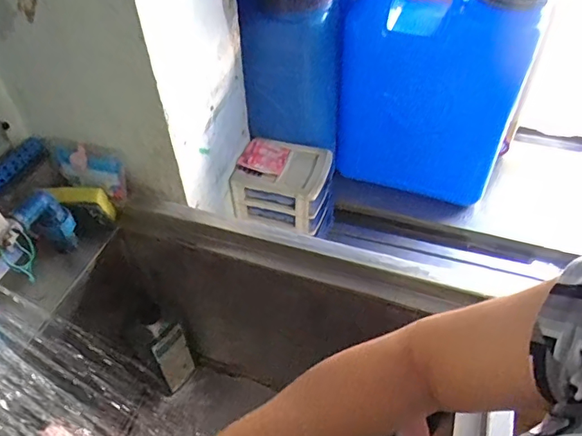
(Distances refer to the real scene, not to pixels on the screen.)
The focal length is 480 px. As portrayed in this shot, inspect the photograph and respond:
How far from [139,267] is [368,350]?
0.50 m

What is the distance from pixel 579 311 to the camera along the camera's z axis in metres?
0.27

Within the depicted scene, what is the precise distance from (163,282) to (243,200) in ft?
0.74

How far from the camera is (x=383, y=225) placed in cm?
118.2

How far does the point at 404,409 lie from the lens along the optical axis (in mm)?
397

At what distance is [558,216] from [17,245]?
1.33 metres

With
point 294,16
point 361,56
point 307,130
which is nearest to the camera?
point 294,16

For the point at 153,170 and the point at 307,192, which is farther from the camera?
the point at 307,192

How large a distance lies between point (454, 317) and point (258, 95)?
27.37 inches

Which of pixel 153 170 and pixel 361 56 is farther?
pixel 361 56

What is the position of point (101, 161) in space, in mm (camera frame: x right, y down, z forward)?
(-280, -84, 716)

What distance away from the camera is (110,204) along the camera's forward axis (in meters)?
0.71

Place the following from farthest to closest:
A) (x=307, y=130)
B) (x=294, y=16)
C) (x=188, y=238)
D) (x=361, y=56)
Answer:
1. (x=307, y=130)
2. (x=361, y=56)
3. (x=294, y=16)
4. (x=188, y=238)

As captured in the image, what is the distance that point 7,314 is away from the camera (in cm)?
61.3

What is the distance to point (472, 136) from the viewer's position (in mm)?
1158

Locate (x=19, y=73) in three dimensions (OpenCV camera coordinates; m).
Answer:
(-0.374, -0.199, 0.666)

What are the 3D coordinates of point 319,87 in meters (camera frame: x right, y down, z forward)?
(0.058, -0.270, 1.000)

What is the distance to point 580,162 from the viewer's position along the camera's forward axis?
3.938 feet

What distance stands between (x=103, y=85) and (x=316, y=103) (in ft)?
1.64

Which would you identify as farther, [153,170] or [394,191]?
[394,191]

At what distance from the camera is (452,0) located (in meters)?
0.90

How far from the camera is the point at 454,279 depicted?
98.1cm

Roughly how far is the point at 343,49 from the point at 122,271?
578mm
